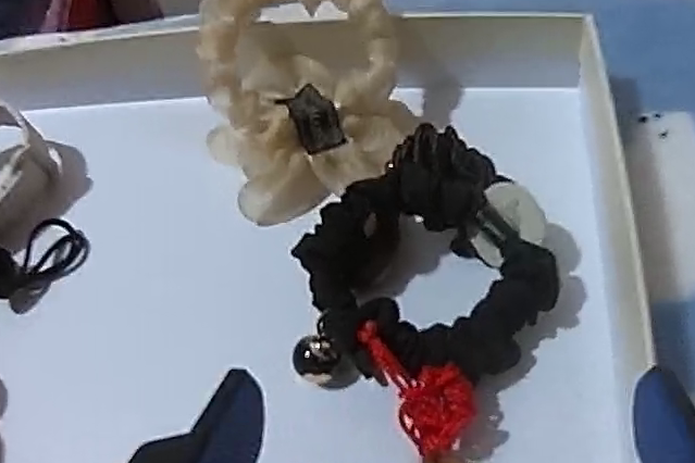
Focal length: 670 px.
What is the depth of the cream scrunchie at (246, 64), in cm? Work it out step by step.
Real size ≈ 5.9 cm
Edges: (213, 106), (396, 68)
Apparent size = √((396 - 213)² + (106 - 68)²) = 187 px
Depth = focal length × real size / apparent size = 670 × 5.9 / 187 = 21.1 cm
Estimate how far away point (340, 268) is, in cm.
17.9
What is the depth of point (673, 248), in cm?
20.0
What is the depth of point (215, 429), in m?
0.092
